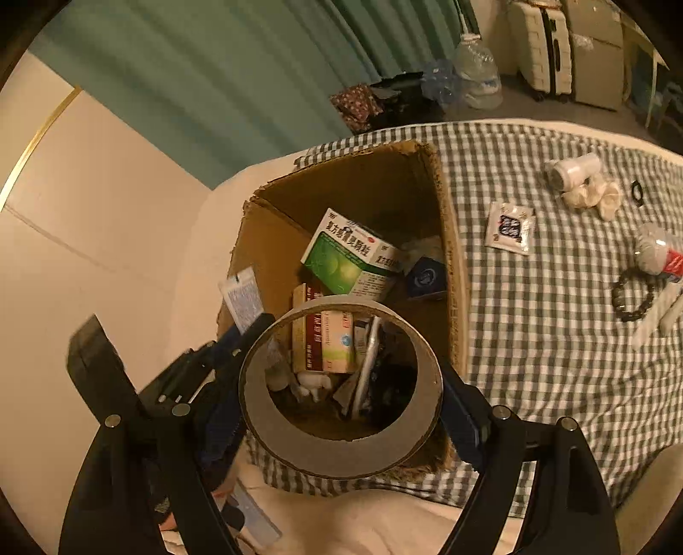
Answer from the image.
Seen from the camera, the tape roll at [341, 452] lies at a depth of 11.4 cm.
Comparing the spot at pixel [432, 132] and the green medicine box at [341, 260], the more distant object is the spot at pixel [432, 132].
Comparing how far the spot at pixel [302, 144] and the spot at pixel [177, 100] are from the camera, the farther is the spot at pixel [302, 144].
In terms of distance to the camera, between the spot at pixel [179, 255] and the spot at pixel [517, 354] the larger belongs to the spot at pixel [179, 255].
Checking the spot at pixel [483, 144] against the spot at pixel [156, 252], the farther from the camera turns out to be the spot at pixel [156, 252].
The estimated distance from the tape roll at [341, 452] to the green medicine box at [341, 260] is 19.8 cm.
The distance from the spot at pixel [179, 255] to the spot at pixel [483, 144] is 71.1 cm.
